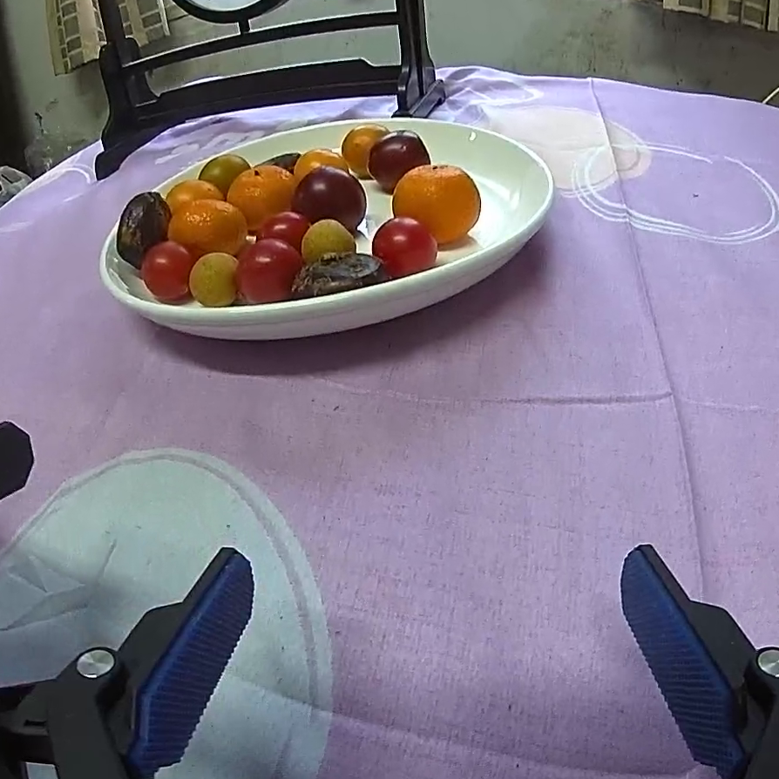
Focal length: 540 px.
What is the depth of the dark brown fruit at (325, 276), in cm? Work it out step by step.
Physical size: about 3.7 cm
Opposite edges: (293, 284), (380, 263)
Size in the image = sqrt((380 - 293)^2 + (284 - 263)^2) = 89 px
Distance = focal length * physical size / size in the image = 540 * 3.7 / 89 = 22.4 cm
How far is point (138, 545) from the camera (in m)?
0.163
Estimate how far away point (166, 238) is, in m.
0.250
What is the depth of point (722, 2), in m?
0.580
